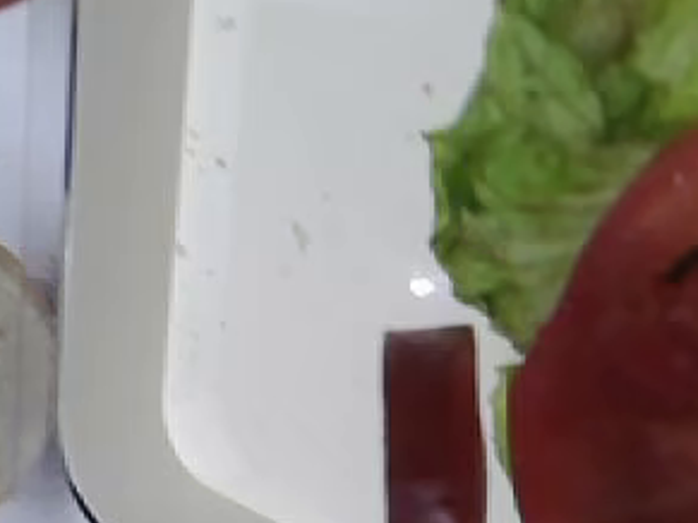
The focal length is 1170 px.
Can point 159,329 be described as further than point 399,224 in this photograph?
Yes

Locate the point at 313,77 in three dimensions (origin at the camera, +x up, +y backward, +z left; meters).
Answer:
(0.038, -0.248, 0.007)

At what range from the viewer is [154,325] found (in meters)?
0.284

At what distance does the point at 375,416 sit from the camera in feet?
0.811

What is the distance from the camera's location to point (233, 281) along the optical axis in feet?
0.887

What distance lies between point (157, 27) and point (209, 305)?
63 millimetres

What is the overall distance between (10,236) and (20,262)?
0.032 m

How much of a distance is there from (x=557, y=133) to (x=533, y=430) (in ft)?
0.149

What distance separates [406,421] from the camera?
0.102 metres

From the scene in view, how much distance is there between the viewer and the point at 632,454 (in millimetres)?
171

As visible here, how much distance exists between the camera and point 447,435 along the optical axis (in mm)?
100

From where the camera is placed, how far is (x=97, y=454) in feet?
0.918

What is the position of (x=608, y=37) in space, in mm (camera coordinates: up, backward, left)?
(34, -176, -39)

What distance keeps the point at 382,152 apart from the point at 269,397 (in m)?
0.065

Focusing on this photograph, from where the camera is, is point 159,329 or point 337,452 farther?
point 159,329

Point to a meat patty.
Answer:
(432, 459)

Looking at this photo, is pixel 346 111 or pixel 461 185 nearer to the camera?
pixel 461 185

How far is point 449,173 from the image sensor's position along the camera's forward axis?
19.6 cm
